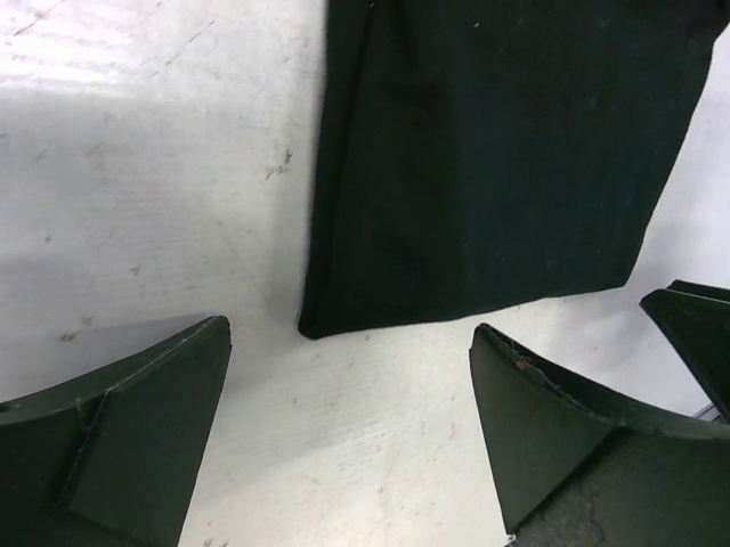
### So how far away from us is point (192, 276) in this picture?
~141 mm

### So how far away from us is point (100, 179) in this picture?
~120 mm

### So how far away from us is point (362, 51) in this picture?
~149 mm

### So how far away from us is point (324, 416) in this picture?
~190 mm

### So how far away from us is point (151, 33) in this picture?
~118 mm

### So how far away from us is point (411, 414) in this picture?
~223 mm

### At what distance from the camera does point (439, 386) appear?
~231 mm

